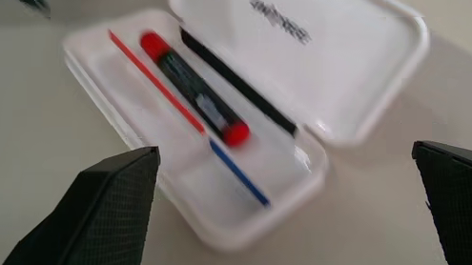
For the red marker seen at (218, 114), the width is 1.7 cm.
